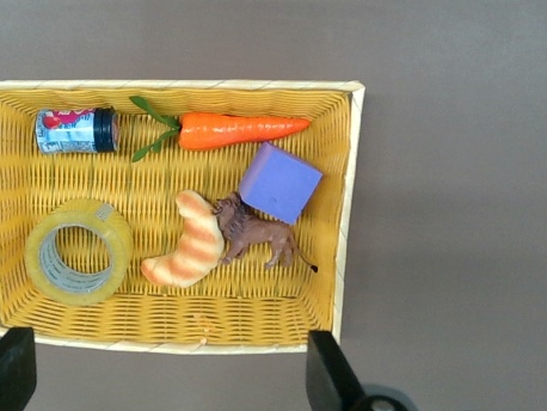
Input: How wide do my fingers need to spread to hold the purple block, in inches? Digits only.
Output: 2.7
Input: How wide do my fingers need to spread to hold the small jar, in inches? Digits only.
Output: 1.7
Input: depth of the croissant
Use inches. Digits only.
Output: 20.3
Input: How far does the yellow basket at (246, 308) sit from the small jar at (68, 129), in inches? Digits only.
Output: 11.1
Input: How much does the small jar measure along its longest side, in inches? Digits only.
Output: 3.3
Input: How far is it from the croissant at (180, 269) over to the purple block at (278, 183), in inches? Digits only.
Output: 5.8
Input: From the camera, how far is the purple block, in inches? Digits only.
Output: 18.4
